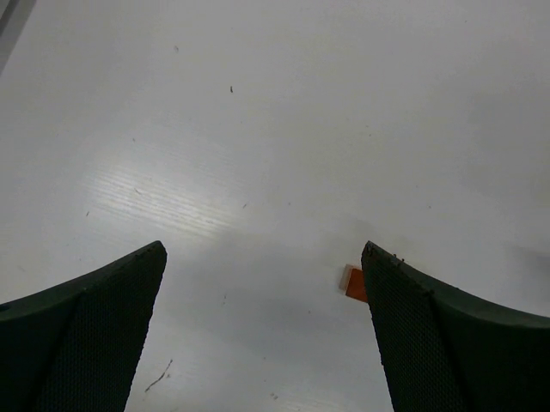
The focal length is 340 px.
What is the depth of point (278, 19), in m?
0.405
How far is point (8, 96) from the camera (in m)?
0.351
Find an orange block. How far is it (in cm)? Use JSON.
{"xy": [354, 283], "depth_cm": 34.0}
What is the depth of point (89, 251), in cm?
35.0
